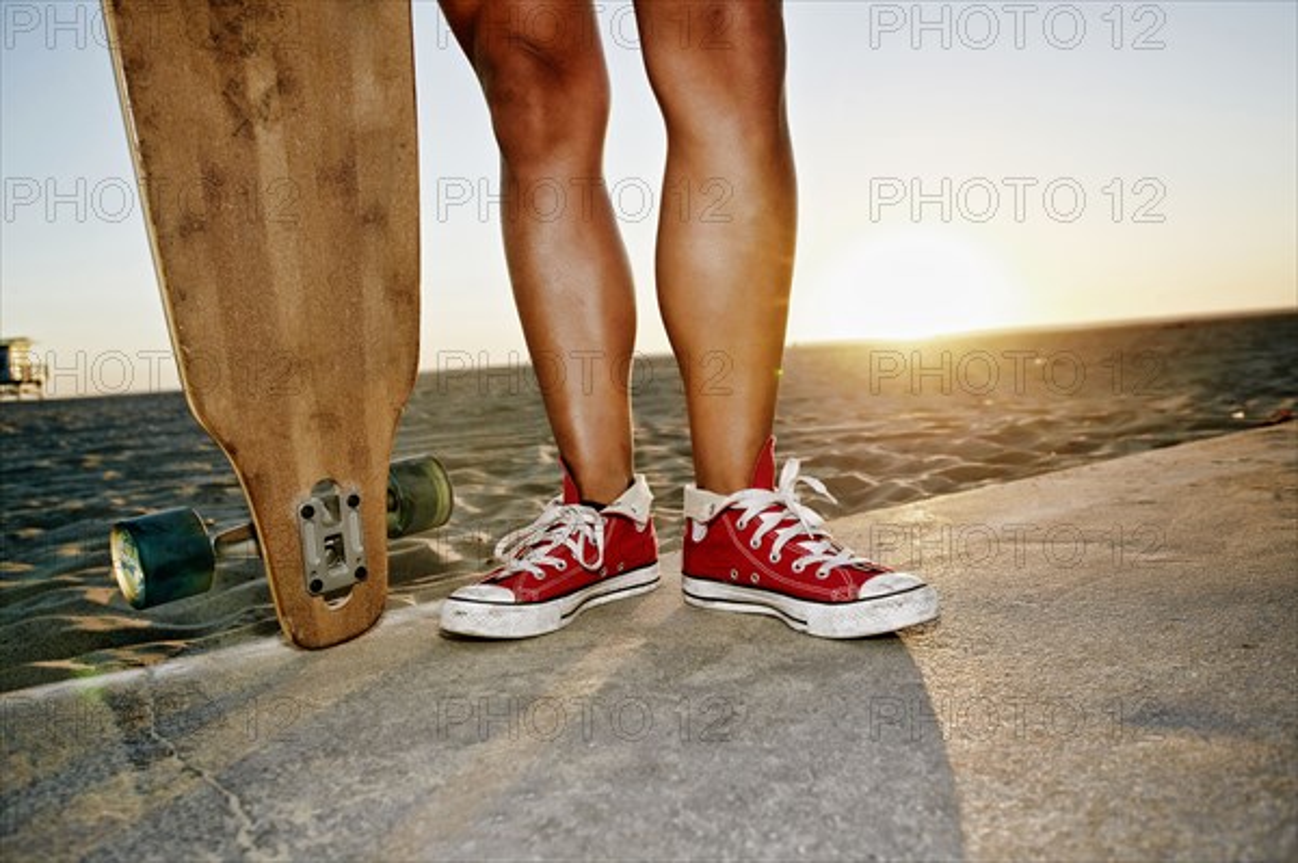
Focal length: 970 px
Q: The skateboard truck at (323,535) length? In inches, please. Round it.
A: About 11 inches
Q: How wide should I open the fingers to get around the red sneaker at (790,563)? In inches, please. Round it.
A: About 4 inches
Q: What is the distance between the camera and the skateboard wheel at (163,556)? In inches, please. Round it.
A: About 29 inches
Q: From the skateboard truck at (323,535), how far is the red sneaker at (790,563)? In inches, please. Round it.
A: About 14 inches
